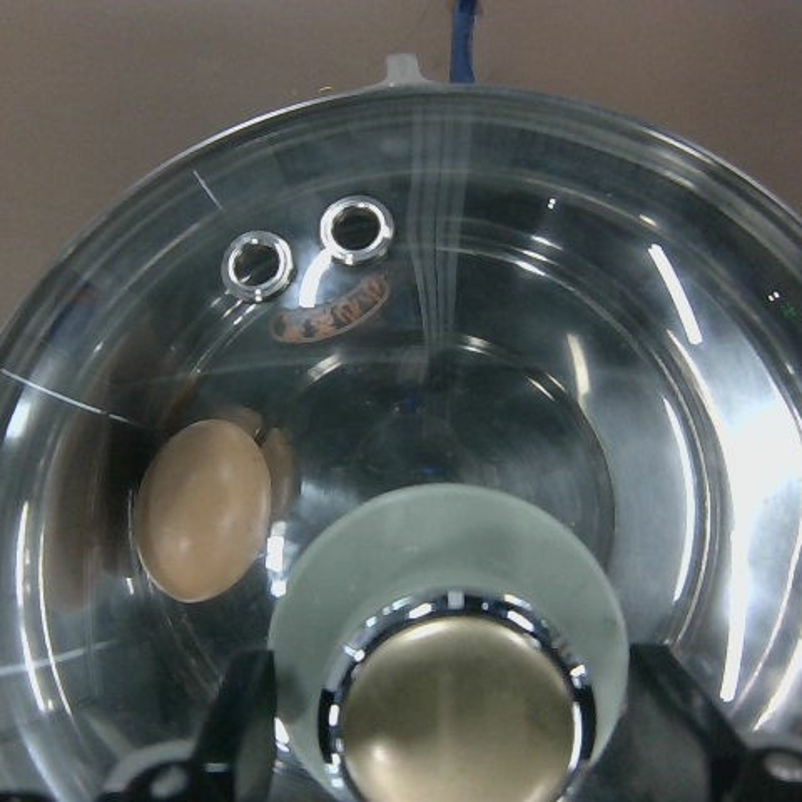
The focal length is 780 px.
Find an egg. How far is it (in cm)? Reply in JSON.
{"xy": [204, 502], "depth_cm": 24.2}
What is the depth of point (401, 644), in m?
0.12
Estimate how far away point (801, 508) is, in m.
0.21
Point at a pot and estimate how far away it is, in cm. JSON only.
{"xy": [438, 396], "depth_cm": 27.0}
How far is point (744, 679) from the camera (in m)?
0.22
